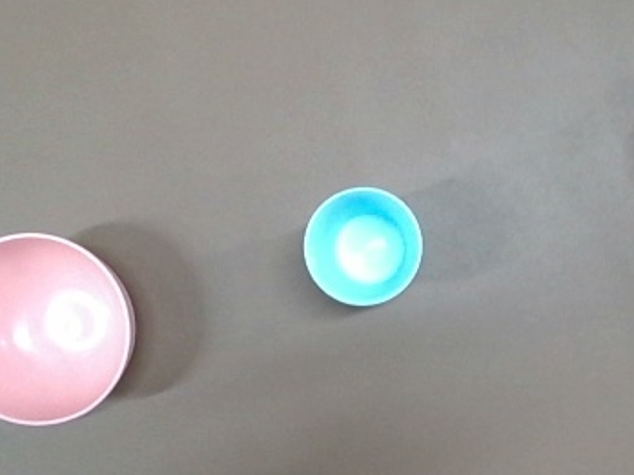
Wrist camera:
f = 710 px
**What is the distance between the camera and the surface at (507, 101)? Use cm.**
Estimated at 52.8 centimeters.

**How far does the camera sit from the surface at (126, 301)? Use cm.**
It's roughly 52.1 centimeters from the lens.

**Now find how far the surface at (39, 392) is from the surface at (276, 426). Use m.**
About 0.175 meters, straight-line.

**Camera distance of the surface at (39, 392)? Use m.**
It's 0.544 meters away.

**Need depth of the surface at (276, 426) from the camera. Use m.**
The depth is 0.542 meters.

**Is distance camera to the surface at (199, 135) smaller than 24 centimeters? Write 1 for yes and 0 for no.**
0

